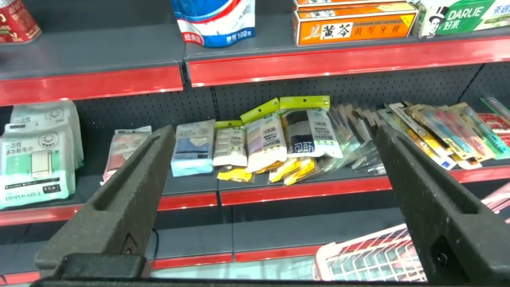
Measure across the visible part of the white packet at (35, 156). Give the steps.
Physical size ≈ 23.8 cm
Edges: (32, 121), (39, 202)
Apparent size = √((39 - 32)² + (202 - 121)²) = 81 px
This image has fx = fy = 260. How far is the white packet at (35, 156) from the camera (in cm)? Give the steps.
Depth = focal length · physical size / apparent size = 260 · 23.8 / 81 = 76.4 cm
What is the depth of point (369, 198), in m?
1.109
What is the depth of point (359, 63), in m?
0.413
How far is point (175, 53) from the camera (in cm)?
42.1
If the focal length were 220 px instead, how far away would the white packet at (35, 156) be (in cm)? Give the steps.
Depth = focal length · physical size / apparent size = 220 · 23.8 / 81 = 64.6 cm
